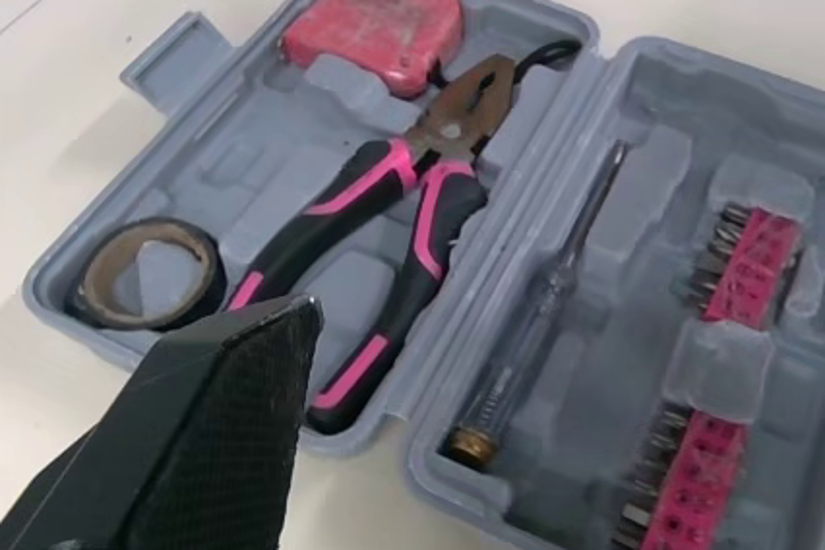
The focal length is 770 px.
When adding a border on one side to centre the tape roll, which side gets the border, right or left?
Left
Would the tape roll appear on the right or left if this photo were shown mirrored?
Right
